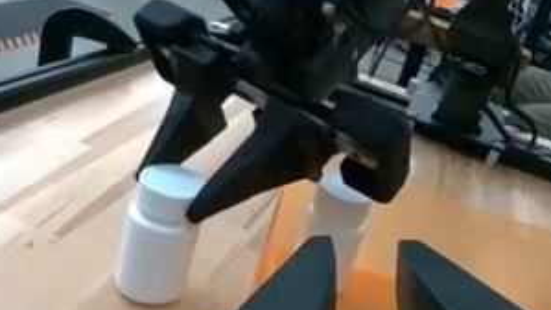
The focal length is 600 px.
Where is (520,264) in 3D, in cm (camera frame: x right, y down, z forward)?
(17.8, 7.9, 41.8)

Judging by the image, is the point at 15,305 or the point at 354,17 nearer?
the point at 15,305

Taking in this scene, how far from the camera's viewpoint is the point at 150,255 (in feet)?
1.064

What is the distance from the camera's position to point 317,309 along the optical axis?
75 mm

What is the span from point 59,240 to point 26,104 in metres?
0.206

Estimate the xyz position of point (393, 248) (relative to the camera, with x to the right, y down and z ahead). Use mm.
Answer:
(85, 67, 422)

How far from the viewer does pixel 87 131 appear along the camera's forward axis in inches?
20.29

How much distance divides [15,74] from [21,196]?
0.189 meters

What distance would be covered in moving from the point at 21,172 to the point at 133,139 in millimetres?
114

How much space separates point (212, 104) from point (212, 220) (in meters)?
0.107

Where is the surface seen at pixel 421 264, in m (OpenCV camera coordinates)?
(0.023, 0.017, 0.091)

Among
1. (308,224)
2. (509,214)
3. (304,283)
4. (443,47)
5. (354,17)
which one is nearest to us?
(304,283)

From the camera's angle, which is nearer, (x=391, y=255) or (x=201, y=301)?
(x=201, y=301)

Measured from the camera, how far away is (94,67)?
630mm

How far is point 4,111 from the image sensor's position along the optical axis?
51.0 centimetres

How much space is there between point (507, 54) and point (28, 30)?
3247mm

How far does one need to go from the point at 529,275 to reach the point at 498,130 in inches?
14.06

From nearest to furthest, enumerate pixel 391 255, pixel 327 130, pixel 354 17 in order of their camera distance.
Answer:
1. pixel 327 130
2. pixel 354 17
3. pixel 391 255

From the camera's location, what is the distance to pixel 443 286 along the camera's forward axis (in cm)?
8.3

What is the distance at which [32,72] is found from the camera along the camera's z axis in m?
0.566

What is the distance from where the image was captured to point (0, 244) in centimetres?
35.7

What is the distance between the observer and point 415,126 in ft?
2.403

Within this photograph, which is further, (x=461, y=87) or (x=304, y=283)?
(x=461, y=87)
